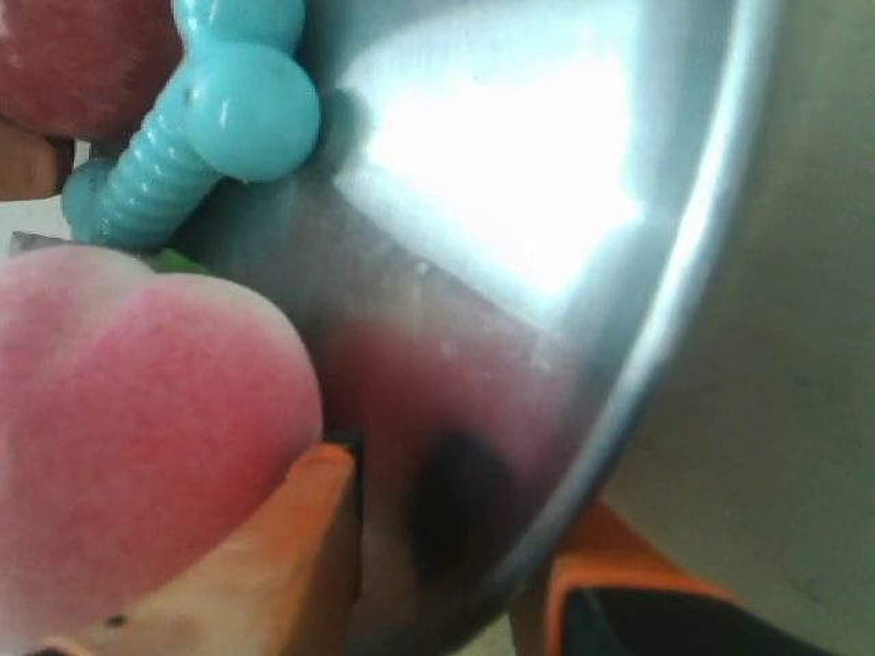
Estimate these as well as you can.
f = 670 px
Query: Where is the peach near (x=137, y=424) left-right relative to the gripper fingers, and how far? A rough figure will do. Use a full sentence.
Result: Measured left/right from the fingertips, the peach near (x=137, y=424) sits 0.04 meters left.
